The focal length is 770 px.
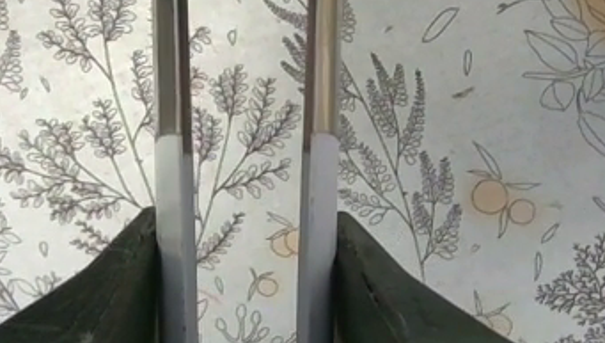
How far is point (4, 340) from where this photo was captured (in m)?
0.081

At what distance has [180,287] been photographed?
0.115 metres

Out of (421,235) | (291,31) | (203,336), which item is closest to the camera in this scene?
(291,31)

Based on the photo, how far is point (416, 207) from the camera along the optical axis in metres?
0.240

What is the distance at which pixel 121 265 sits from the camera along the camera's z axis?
0.108 m

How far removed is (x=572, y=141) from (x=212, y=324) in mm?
130

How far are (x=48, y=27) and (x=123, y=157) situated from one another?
0.151 feet

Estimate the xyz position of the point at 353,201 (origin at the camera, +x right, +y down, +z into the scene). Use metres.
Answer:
(0.015, 0.009, 0.241)

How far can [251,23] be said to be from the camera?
0.219 meters

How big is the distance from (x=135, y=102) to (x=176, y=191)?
12.4 cm

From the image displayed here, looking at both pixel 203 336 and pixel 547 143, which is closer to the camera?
pixel 547 143

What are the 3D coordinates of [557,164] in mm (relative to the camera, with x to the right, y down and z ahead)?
(75, -2, 232)

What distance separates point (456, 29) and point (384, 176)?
49 millimetres

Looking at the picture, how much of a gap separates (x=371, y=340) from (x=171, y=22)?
0.059 meters

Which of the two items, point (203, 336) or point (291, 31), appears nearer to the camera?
point (291, 31)

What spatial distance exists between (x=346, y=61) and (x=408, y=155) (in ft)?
0.114

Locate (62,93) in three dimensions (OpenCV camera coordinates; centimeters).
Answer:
(-7.4, -2.4, 23.2)

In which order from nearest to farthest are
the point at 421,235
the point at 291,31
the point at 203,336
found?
the point at 291,31, the point at 421,235, the point at 203,336

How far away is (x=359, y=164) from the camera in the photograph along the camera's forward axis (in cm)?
23.5

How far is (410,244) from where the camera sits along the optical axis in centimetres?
24.6

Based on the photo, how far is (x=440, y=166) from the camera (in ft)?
0.768

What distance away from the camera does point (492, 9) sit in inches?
8.42
